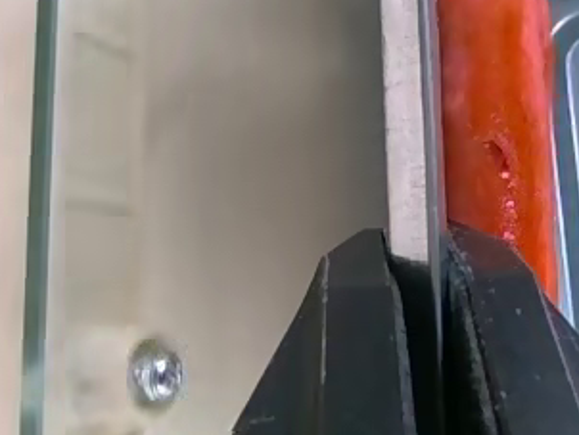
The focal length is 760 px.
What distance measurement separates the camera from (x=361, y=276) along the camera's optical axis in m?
0.075

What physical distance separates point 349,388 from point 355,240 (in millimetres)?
26

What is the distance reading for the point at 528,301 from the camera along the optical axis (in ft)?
0.228

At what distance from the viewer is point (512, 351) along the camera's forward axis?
64 mm

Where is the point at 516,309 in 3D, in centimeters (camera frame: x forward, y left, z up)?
(6.8, -2.1, -0.8)

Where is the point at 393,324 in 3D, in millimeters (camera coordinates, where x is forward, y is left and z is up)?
(68, -9, -10)

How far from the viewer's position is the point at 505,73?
0.097 m

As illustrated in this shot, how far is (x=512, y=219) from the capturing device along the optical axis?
3.81 inches

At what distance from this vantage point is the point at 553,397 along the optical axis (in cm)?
6.1

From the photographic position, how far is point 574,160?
0.946ft

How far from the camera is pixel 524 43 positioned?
9.7cm

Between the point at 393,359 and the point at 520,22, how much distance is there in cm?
5.5

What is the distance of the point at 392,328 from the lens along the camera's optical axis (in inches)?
2.66

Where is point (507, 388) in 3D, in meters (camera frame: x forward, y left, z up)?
(0.061, -0.018, -0.014)

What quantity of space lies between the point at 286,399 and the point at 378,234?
30 mm
